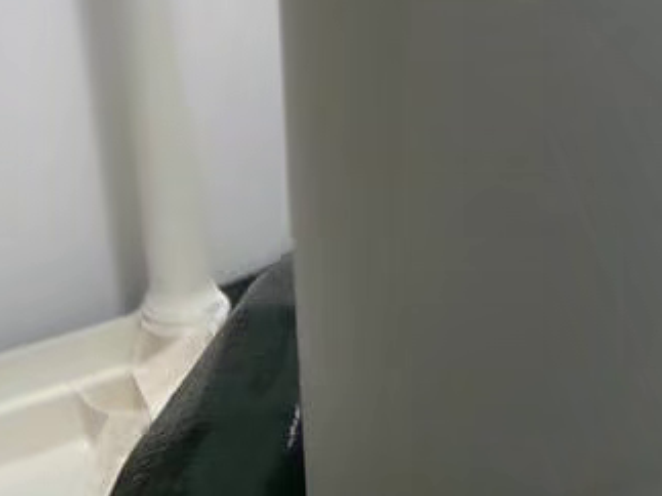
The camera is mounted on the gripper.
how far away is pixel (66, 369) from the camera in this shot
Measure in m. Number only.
0.528
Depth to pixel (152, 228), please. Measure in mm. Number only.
532
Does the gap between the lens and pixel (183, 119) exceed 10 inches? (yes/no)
Yes.
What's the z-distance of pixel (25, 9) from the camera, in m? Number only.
0.453
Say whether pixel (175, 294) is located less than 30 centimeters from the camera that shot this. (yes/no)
No.
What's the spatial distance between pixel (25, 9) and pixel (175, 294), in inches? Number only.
7.5
